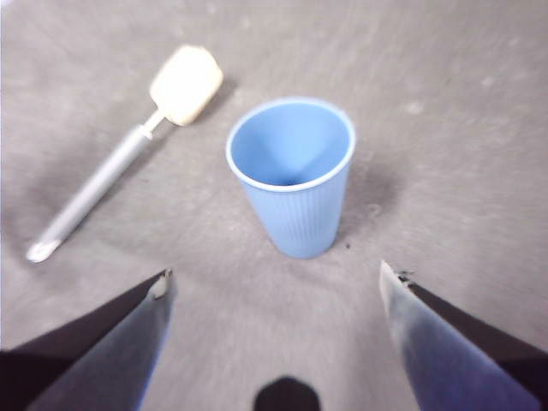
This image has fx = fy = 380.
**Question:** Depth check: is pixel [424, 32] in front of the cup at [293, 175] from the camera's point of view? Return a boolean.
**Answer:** False

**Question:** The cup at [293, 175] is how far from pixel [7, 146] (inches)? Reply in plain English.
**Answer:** The straight-line distance between pixel [7, 146] and the cup at [293, 175] is 14.1 in.

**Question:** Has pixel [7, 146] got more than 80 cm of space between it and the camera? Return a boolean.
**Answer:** False

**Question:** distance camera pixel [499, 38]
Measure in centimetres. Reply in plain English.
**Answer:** The distance from the camera to pixel [499, 38] is 45.5 cm.

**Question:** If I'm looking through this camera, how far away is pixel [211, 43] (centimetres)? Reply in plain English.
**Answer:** The camera is separated from pixel [211, 43] by 52.6 cm.

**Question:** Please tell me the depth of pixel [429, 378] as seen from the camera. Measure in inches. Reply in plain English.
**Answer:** From the lens, pixel [429, 378] is about 3.3 in away.

